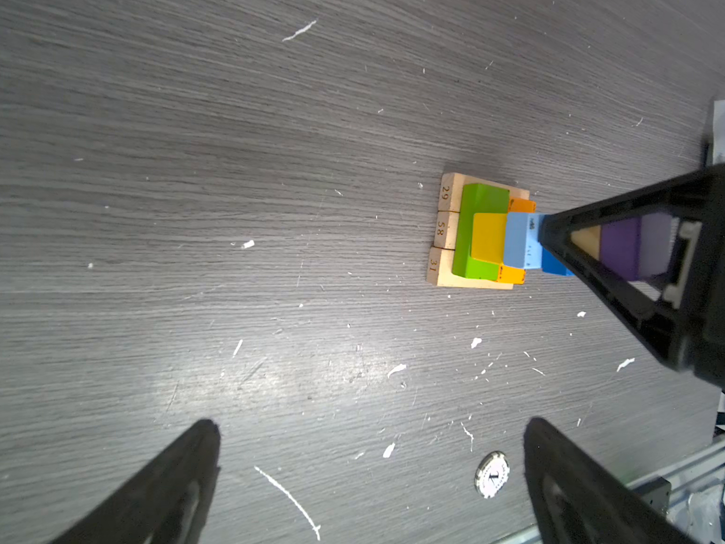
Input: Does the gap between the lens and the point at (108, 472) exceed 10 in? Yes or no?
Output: No
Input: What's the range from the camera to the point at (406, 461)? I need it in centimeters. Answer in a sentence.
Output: Looking through the camera, the point at (406, 461) is about 25.3 cm away.
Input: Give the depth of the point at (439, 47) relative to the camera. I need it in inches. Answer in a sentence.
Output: The point at (439, 47) has a depth from the camera of 8.2 in.
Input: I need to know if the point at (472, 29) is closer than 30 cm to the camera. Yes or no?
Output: Yes
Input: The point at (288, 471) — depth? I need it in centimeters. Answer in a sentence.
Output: Looking through the camera, the point at (288, 471) is about 21.4 cm away.
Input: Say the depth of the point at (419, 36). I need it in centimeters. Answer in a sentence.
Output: The camera sees the point at (419, 36) at a depth of 20.2 cm.
